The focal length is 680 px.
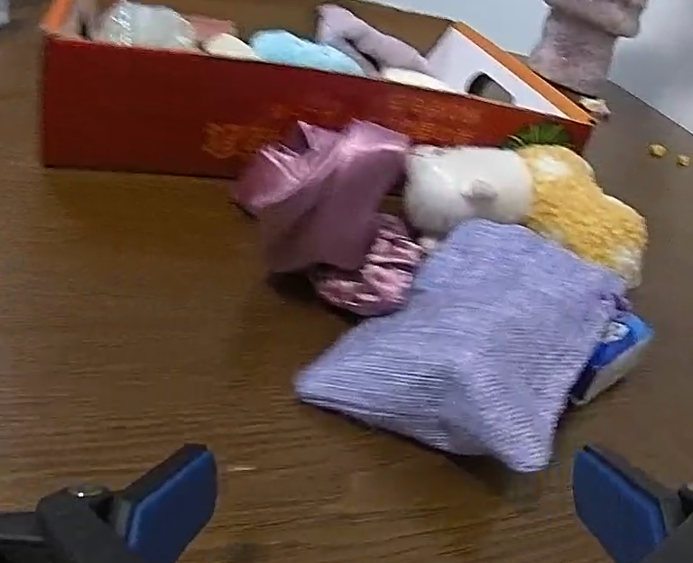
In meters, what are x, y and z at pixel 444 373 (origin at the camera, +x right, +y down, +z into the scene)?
(0.032, 0.030, 0.217)

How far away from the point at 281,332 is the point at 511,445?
106mm

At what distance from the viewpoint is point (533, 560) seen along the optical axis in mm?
202

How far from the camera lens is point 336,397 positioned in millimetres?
233

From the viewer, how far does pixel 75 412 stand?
0.206 metres

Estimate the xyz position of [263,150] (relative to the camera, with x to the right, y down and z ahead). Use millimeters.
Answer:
(-42, -66, 333)

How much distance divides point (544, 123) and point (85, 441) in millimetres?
312

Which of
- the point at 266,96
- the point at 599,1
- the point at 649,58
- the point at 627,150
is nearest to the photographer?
the point at 266,96

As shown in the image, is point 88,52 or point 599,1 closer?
point 88,52

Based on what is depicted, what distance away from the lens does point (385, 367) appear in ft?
0.751

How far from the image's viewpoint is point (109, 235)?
290mm

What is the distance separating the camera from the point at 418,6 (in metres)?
1.572

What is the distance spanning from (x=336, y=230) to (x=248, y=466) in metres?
0.099

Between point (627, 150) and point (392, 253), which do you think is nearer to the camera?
point (392, 253)

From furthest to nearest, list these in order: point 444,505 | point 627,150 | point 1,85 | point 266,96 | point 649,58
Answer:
point 649,58, point 627,150, point 1,85, point 266,96, point 444,505

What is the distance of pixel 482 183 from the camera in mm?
330

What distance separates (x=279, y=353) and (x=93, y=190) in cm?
13.6

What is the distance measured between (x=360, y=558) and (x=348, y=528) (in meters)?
0.011

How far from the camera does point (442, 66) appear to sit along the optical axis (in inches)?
22.26

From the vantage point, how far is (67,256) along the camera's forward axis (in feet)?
0.888

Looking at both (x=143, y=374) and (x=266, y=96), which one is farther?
(x=266, y=96)

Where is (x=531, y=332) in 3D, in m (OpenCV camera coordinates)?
(0.068, 0.019, 0.242)

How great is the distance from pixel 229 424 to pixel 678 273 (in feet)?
1.118
